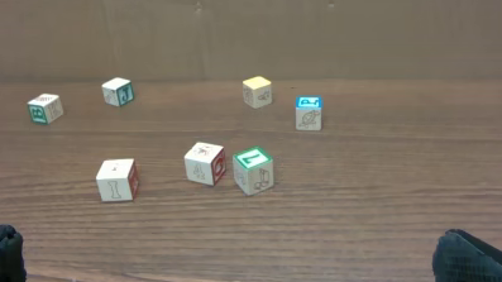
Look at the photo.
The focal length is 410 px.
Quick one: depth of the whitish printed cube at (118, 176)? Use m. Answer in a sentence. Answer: Seen from the camera, the whitish printed cube at (118, 176) lies at a depth of 0.388m.
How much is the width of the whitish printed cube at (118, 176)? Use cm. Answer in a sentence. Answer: Width-wise, the whitish printed cube at (118, 176) comes in at 3.9cm.
